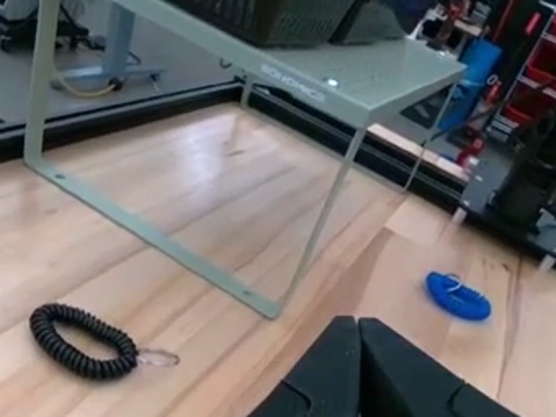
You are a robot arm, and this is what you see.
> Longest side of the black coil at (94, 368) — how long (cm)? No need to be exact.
I'd put the black coil at (94, 368) at 6 centimetres.
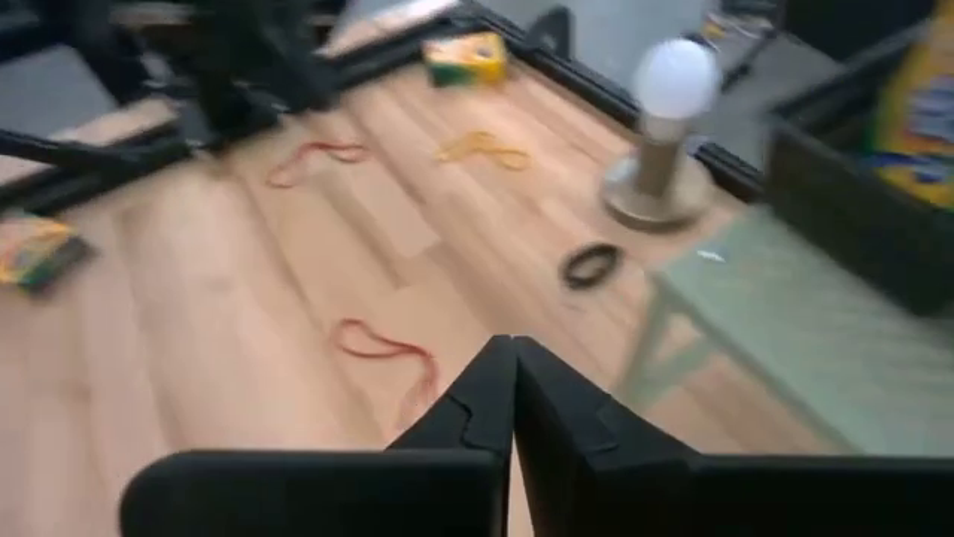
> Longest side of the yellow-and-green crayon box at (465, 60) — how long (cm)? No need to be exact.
I'd put the yellow-and-green crayon box at (465, 60) at 10 centimetres.
